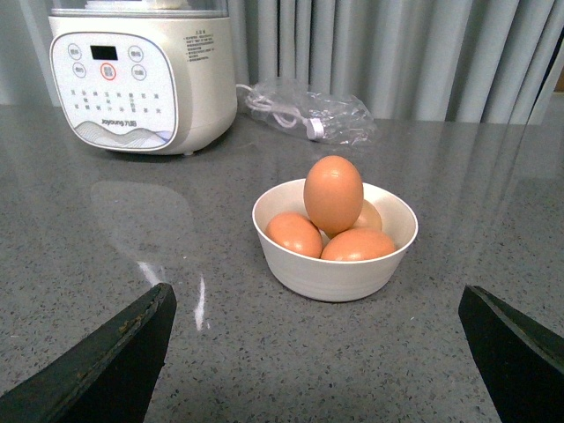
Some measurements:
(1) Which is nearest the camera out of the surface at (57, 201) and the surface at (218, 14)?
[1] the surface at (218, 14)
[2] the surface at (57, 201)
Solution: [2] the surface at (57, 201)
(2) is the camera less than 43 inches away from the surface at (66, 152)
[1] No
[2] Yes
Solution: [2] Yes
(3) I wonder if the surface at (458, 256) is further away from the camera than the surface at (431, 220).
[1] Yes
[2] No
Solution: [2] No
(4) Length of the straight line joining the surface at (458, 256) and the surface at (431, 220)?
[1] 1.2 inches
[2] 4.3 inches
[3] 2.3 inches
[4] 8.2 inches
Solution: [3] 2.3 inches
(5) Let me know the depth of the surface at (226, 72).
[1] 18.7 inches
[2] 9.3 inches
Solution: [1] 18.7 inches
